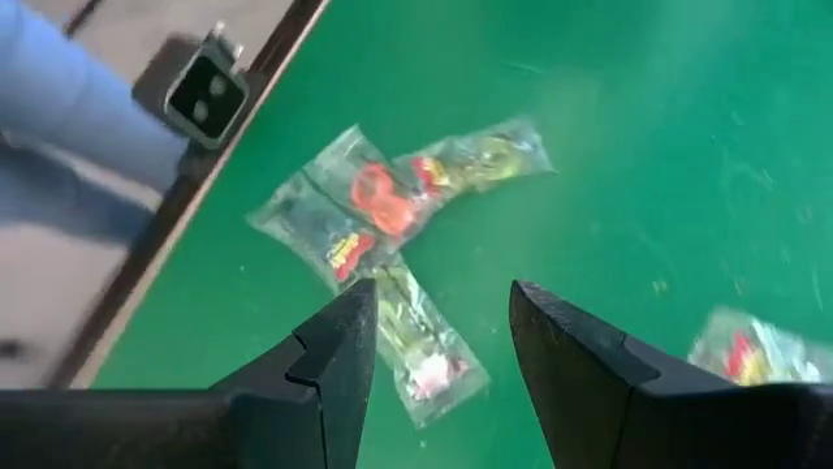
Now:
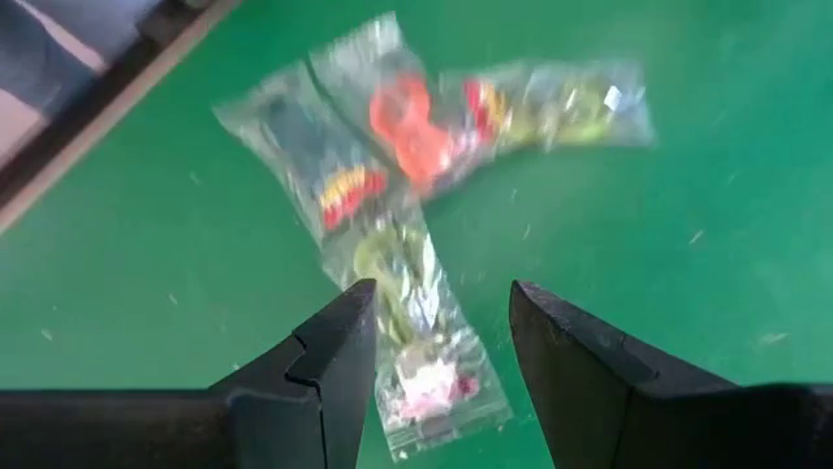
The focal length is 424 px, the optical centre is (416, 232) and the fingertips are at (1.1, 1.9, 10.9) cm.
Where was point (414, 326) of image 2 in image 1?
[411, 332]
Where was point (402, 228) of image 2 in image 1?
[390, 269]
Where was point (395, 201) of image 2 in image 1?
[381, 252]
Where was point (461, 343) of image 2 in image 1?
[447, 338]
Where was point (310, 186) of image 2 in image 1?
[322, 255]
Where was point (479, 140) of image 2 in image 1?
[430, 196]
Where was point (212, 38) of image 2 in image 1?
[230, 168]
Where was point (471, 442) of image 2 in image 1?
[468, 406]
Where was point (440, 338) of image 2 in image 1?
[432, 338]
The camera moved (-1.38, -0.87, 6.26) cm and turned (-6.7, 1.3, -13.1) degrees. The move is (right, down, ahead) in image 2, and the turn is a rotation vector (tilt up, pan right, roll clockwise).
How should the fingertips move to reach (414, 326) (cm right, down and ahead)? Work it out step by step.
Same point in image 1: (411, 332)
Lens distortion: small
Without the rotation = (411, 332) rotated by (6.7, -1.3, 13.1) degrees = (385, 277)
Parallax in y = 277 - 326 = -49 px
Pixels from centre = 277 - 232 = 45 px
Depth = (focal length * move down - pixels from centre * move ahead) / parallax = (424 * (-0.87) - 45 * 6.26) / (-49) = (-368.88 - 281.7) / (-49) = -650.58 / (-49) = 13.3 cm
Right of the camera = (x - centre x) * depth / focal length = (414 - 416) * 13.3 / 424 = -0.1 cm
Down from the camera = (y - centre y) * depth / focal length = (326 - 232) * 13.3 / 424 = 2.9 cm
Offset = (right, down, depth) - fingertips = (-0.1, 2.9, 13.3) - (1.1, 1.9, 10.9) = (-1.2, 1.0, 2.4) cm
Would the fingertips close on that exact spot? no
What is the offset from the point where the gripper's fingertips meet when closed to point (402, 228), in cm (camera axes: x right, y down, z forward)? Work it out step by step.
Same point in image 1: (390, 269)
Lens distortion: small
Without the rotation = (390, 269) rotated by (6.7, -1.3, 13.1) degrees = (378, 212)
Parallax in x = 378 - 402 = -24 px
Pixels from centre = 378 - 416 = -38 px
Depth = (focal length * move right - pixels from centre * move ahead) / parallax = (424 * (-1.38) - (-38) * 6.26) / (-24) = (-585.12 - (-237.88)) / (-24) = -347.24 / (-24) = 14.5 cm
Right of the camera = (x - centre x) * depth / focal length = (402 - 416) * 14.5 / 424 = -0.5 cm
Down from the camera = (y - centre y) * depth / focal length = (228 - 232) * 14.5 / 424 = -0.1 cm
Offset = (right, down, depth) - fingertips = (-0.5, -0.1, 14.5) - (1.1, 1.9, 10.9) = (-1.6, -2.0, 3.6) cm
Would the fingertips close on that exact spot? no
